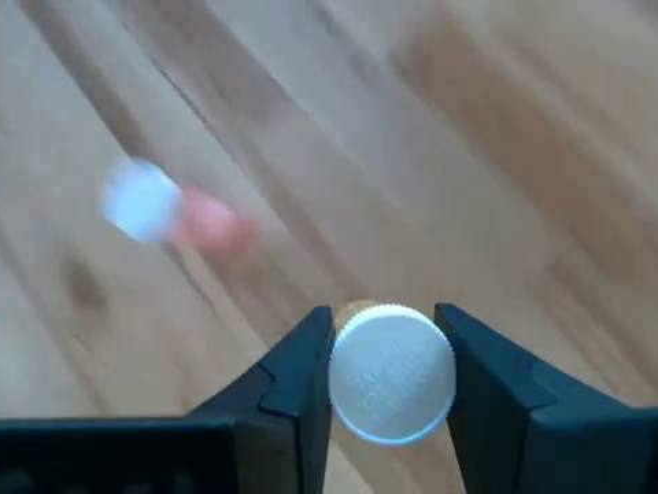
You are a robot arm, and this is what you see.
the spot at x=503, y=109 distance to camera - 7.7 inches
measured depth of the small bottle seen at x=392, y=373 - 3.4 inches
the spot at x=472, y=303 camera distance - 7.5 inches
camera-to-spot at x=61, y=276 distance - 9.7 inches
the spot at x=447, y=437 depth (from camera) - 7.3 inches
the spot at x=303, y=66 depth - 8.8 inches
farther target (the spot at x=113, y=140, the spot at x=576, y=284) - the spot at x=113, y=140
